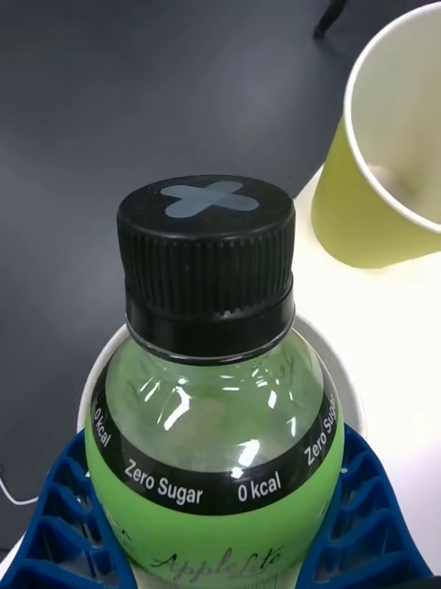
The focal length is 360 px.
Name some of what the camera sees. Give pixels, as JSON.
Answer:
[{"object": "bottle", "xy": [217, 406]}]

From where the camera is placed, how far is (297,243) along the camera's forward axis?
51.7 cm

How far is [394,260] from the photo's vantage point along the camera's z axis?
0.43 metres

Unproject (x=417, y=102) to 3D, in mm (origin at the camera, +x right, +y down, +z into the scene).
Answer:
(219, -213, 394)

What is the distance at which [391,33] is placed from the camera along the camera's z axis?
0.30m

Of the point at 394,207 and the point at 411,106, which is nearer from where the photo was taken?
the point at 394,207

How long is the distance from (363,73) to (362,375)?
35.4cm

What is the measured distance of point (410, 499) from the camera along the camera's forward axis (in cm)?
45.9

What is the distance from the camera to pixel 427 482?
462 mm

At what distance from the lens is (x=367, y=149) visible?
1.570ft

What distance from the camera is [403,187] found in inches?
20.18

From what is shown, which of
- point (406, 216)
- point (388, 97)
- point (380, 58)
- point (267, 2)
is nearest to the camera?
point (406, 216)

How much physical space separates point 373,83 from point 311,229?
0.20 meters

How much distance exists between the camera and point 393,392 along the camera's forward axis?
1.580ft

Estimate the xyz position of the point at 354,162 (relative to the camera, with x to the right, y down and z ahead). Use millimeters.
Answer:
(107, -106, 286)

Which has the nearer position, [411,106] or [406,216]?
[406,216]

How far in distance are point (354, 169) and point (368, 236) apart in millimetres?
98

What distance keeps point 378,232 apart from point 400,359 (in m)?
0.23
